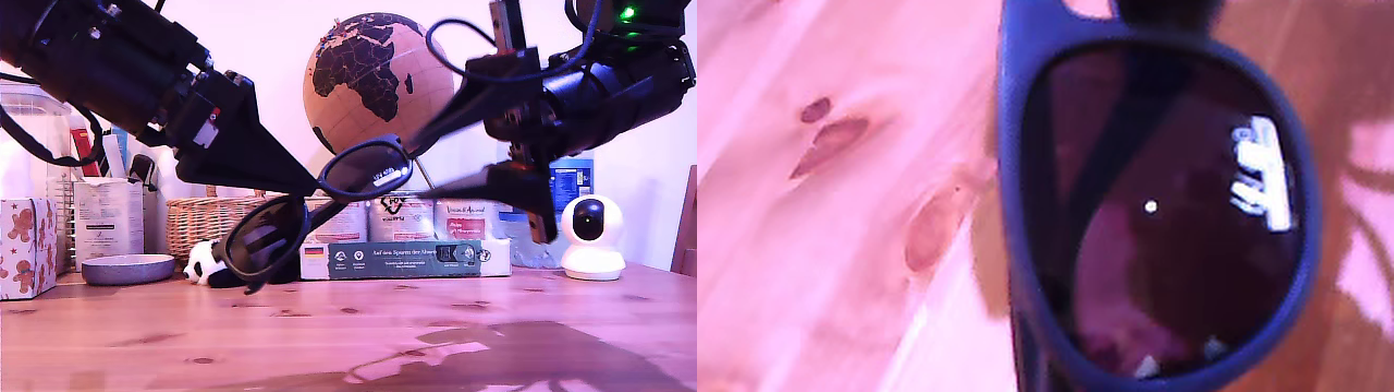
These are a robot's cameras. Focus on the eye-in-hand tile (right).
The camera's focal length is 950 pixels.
1. Find the distance between the white sticker at [1264, 171] and the camera. [centimeters] Leave out the unit.
14.2
2. Please tell me the depth of the dark lens at [1155, 205] as seen from the camera. [centimeters] Leave out the unit.
13.8
3. How long is the white sticker at [1264, 171], measured along its longest visible side? [centimeters] Leave out the unit.
1.5
